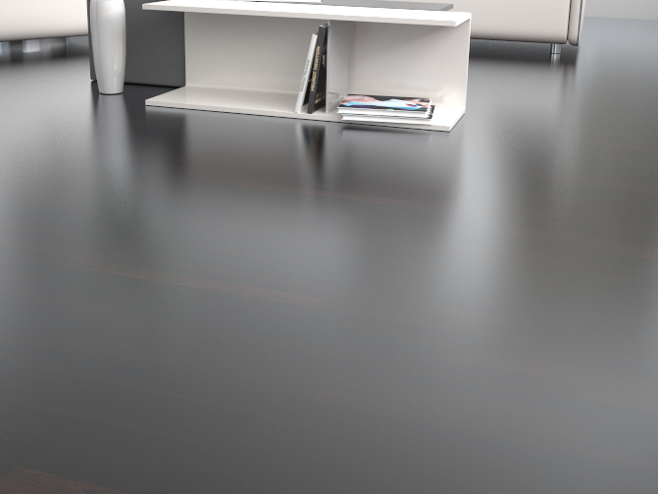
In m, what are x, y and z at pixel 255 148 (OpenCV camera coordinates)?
(-0.19, -0.25, 2.21)

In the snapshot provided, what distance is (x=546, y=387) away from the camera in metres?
1.10

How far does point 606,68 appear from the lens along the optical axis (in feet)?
12.1

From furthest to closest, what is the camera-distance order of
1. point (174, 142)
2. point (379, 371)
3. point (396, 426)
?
point (174, 142)
point (379, 371)
point (396, 426)

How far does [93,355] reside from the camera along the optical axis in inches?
45.6

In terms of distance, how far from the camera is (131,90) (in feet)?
9.64

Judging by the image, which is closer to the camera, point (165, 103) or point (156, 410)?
point (156, 410)

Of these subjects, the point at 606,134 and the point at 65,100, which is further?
the point at 65,100

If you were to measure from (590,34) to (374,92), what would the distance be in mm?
2708

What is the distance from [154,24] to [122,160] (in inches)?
41.3

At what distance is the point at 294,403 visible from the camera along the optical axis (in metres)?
1.05

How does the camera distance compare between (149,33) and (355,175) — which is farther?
(149,33)

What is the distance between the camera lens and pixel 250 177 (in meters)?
1.96

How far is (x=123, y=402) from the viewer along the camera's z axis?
1.05 metres

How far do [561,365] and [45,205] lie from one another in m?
1.08

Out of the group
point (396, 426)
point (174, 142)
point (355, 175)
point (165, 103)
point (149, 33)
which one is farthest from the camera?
point (149, 33)

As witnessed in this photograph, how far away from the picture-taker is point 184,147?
7.23ft

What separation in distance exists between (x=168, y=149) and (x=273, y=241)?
72cm

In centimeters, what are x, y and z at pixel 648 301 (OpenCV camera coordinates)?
(50, 8, 135)

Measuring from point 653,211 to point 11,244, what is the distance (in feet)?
4.12

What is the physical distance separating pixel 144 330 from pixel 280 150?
1043 millimetres

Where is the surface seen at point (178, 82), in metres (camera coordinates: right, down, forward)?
(-0.53, -0.57, 3.00)

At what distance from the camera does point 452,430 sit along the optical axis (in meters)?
1.00
